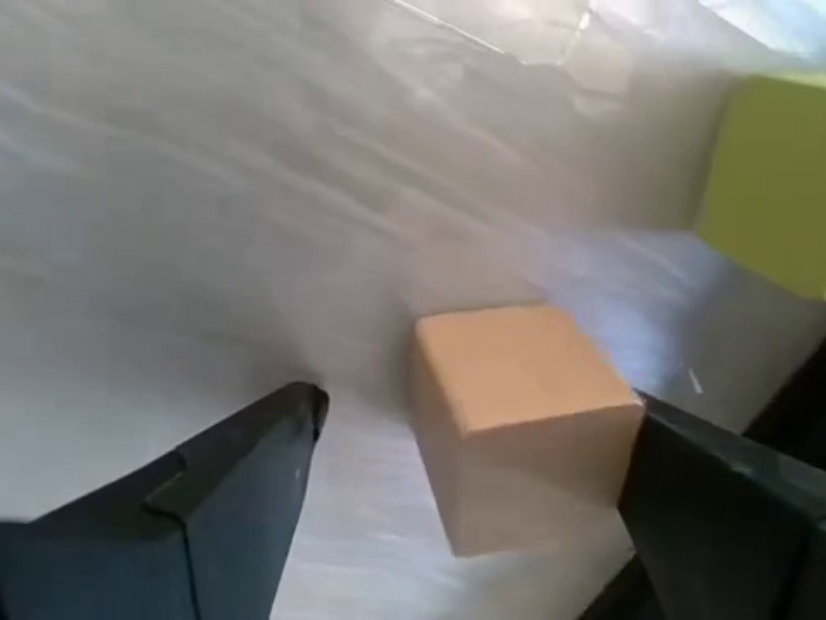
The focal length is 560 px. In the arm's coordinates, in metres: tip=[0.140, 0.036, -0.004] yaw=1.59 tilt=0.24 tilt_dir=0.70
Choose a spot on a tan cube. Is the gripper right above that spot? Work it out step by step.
Tan cube: at (522, 422)
Where the gripper would land: (462, 407)
Offset right in the picture ≈ 0.002 m
Offset up in the picture ≈ 0.017 m (as if seen from straight overhead; perspective puts the point's pixel below the landing spot)
Picture right, in the arm's axes = (cos(yaw), sin(yaw)) = (cos(1.59), sin(1.59)) = (-0.019, 1.000)
Picture up, in the arm's axes = (-sin(yaw), cos(yaw)) = (-1.000, -0.019)
Move = offset right * picture right + offset up * picture up = 0.002 * (-0.019, 1.000) + 0.017 * (-1.000, -0.019) = (-0.017, 0.002) m
Target = tip + move = (0.140, 0.036) + (-0.017, 0.002) = (0.123, 0.038) m
Distance to move = sqrt((-0.017)^2 + 0.002^2) = 0.017 m
Lined up (within 0.02 m)? 0.017 < 0.02, so yes
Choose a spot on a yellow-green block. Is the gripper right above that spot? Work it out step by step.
Yellow-green block: at (823, 181)
Where the gripper would land: (462, 407)
Offset right in the picture ≈ 0.048 m
Offset up in the picture ≈ 0.047 m
Picture right, in the arm's axes = (cos(yaw), sin(yaw)) = (cos(1.59), sin(1.59)) = (-0.019, 1.000)
Picture up, in the arm's axes = (-sin(yaw), cos(yaw)) = (-1.000, -0.019)
Move = offset right * picture right + offset up * picture up = 0.048 * (-0.019, 1.000) + 0.047 * (-1.000, -0.019) = (-0.048, 0.047) m
Target = tip + move = (0.140, 0.036) + (-0.048, 0.047) = (0.092, 0.083) m
Distance to move = sqrt((-0.048)^2 + 0.047^2) = 0.067 m
Lined up (within 0.02 m)? 0.067 >= 0.02, so no
